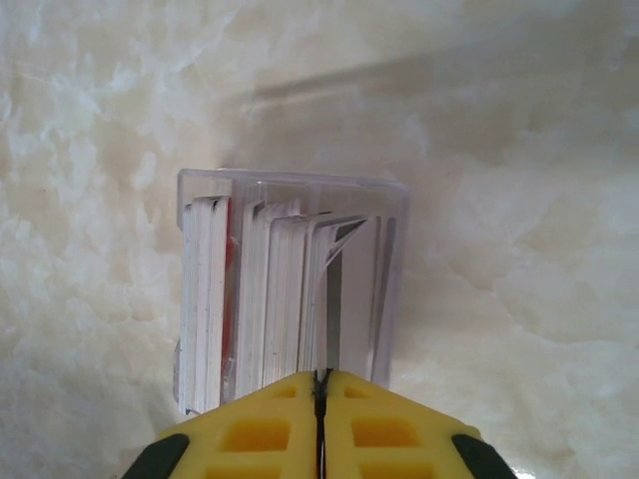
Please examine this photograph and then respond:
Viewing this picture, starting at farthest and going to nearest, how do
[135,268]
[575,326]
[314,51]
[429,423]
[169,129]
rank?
[135,268] → [169,129] → [314,51] → [575,326] → [429,423]

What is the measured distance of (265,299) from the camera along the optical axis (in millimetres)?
128

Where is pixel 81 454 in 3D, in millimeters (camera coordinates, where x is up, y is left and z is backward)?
(-155, 176, -286)

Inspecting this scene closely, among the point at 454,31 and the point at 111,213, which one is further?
the point at 111,213

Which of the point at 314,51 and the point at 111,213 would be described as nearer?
the point at 314,51

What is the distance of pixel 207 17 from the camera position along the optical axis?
7.94 inches

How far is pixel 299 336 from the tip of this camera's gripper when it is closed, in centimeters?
2.9

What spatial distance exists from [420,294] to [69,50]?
0.26 meters

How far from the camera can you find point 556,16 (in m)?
0.14

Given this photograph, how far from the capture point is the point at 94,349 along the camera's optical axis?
0.27m

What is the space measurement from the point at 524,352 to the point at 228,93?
0.598 ft

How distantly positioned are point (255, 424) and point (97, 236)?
23.1 cm

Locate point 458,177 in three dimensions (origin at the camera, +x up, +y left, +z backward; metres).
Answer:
(0.027, -0.056, -0.159)

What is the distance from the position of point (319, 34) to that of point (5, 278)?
30.4cm

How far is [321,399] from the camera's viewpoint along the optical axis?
0.08 metres

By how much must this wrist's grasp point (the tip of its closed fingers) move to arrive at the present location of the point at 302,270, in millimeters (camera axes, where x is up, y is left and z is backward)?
(27, 6, -26)

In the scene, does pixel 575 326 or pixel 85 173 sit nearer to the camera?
pixel 575 326

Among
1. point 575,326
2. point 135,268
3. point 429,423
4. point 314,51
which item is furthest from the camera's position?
point 135,268

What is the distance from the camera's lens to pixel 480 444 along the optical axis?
0.199 ft

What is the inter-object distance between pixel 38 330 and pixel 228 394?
233 millimetres

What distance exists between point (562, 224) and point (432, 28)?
92 mm

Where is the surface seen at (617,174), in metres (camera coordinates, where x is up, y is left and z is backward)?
(0.025, -0.105, -0.137)

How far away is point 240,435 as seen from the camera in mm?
71

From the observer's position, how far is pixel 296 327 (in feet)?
0.40

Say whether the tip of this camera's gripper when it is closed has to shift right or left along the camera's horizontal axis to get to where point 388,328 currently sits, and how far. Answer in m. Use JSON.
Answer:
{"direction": "right", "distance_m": 0.031}

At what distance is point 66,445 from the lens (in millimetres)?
293

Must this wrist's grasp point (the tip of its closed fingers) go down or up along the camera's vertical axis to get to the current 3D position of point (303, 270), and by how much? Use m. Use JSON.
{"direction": "up", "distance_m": 0.027}
